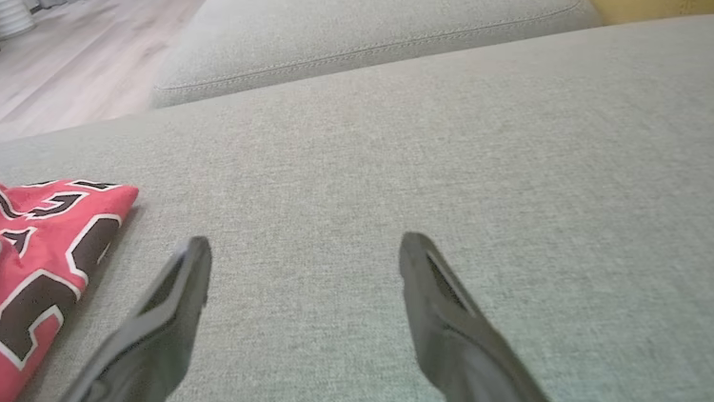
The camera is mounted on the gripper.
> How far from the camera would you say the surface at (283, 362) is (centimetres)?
16.1 cm
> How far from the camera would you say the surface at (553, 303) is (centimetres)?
16.9 cm
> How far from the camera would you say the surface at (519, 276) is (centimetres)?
17.9 cm
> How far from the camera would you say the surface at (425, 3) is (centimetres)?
55.9 cm
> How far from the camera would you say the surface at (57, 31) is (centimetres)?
256.0 cm
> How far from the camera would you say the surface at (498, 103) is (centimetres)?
28.4 cm
